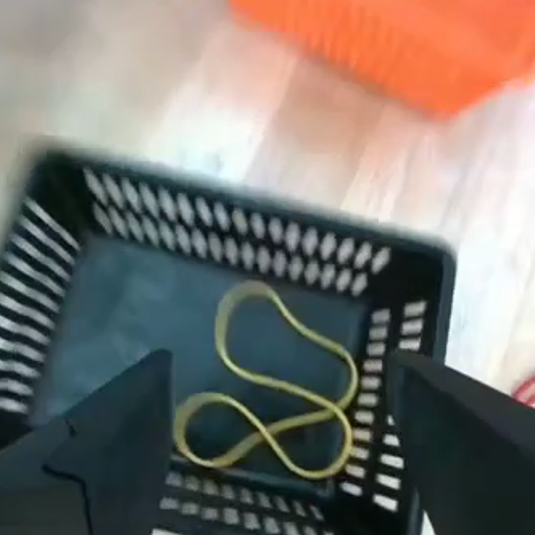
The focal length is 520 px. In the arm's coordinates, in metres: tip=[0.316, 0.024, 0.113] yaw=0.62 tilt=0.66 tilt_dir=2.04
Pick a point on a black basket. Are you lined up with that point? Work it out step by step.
Black basket: at (197, 287)
Going straight down, the gripper lands at: (224, 404)
Gap right in the image ≈ -0.013 m
Gap up in the image ≈ 0.051 m
Image right, in the arm's axes = (cos(yaw), sin(yaw)) = (cos(0.62), sin(0.62)) = (0.814, 0.581)
Image up, in the arm's axes = (-sin(yaw), cos(yaw)) = (-0.581, 0.814)
Move = gap right × image right + gap up × image up = -0.013 × (0.814, 0.581) + 0.051 × (-0.581, 0.814) = (-0.040, 0.034) m
Target = tip + move = (0.316, 0.024) + (-0.040, 0.034) = (0.276, 0.058) m
Distance to move = √((-0.040)² + 0.034²) = 0.052 m
Lined up (within 0.02 m)? 0.052 ≥ 0.02, so no
